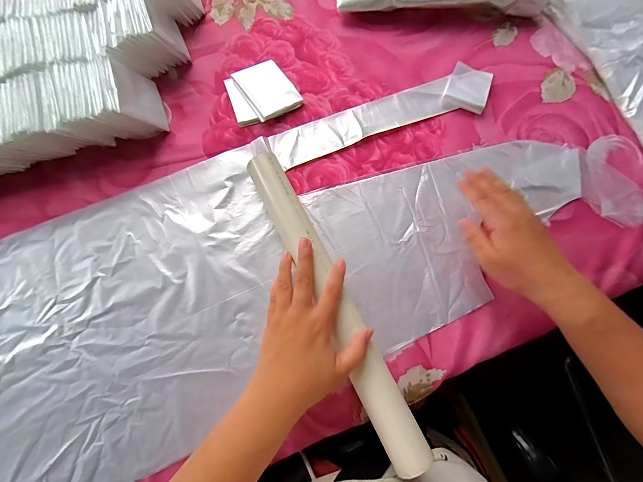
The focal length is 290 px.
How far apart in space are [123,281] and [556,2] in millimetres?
702

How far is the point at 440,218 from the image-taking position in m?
0.366

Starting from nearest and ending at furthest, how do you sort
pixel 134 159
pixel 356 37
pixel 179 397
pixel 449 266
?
pixel 179 397
pixel 449 266
pixel 134 159
pixel 356 37

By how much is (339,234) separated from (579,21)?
0.466m

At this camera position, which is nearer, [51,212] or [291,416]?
[291,416]

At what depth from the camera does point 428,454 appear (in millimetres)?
275

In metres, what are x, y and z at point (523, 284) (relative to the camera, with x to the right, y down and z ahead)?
(0.193, 0.042, 0.281)

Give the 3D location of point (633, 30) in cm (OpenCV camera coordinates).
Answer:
(42.9, -29.0, 40.5)

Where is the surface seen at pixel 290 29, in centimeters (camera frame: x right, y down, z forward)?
(-4.6, -31.6, 43.9)

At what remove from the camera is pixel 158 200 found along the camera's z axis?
36.9 centimetres

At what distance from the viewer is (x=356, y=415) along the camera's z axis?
31.2cm

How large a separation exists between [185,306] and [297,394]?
6.62 inches

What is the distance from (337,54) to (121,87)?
29.0 cm

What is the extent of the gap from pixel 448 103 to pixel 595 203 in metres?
0.225

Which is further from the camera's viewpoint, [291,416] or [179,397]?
[179,397]

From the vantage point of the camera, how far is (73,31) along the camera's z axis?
0.377 metres

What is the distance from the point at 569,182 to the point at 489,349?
23.9cm

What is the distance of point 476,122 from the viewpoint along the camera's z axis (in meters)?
0.402

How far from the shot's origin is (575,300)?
0.845ft

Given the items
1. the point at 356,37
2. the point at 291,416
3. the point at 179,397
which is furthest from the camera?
the point at 356,37

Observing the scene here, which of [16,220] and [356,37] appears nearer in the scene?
[16,220]

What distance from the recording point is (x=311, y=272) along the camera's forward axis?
0.301 metres

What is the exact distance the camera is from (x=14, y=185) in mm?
367
